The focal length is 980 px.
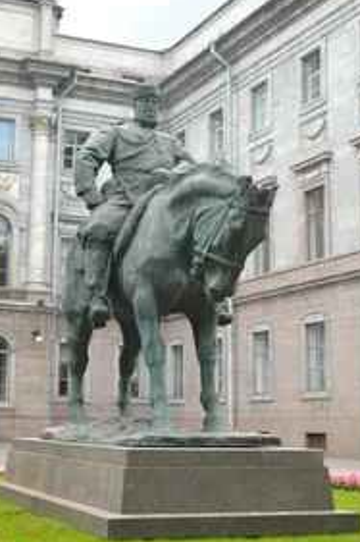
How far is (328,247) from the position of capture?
31.9 meters

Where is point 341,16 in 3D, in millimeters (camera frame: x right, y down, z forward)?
(5267, -8296, 32213)

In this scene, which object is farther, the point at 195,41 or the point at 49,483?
the point at 195,41

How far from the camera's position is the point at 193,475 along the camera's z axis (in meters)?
10.2

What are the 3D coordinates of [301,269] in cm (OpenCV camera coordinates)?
(403, -7, 3305)

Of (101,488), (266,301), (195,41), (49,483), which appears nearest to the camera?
(101,488)

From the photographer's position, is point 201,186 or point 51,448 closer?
point 201,186

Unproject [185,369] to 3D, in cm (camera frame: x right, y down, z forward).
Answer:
(23, 402, 4055)

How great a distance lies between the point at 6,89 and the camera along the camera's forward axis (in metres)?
42.3

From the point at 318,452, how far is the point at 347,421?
64.8 feet

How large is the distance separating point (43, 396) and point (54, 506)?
29250 mm

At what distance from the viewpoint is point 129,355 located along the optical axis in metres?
13.5

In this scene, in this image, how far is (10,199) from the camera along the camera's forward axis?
41.6 m

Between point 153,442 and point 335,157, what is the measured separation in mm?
22588

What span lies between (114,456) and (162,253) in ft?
7.59

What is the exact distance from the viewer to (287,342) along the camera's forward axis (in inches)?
1319

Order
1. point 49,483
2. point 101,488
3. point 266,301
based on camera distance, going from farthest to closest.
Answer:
point 266,301, point 49,483, point 101,488

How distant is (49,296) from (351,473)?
21784 millimetres

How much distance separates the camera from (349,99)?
103 ft

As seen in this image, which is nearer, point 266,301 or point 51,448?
point 51,448

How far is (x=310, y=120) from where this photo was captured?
33.4 meters

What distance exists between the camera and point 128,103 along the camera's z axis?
4466cm

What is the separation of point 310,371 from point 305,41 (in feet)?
37.1
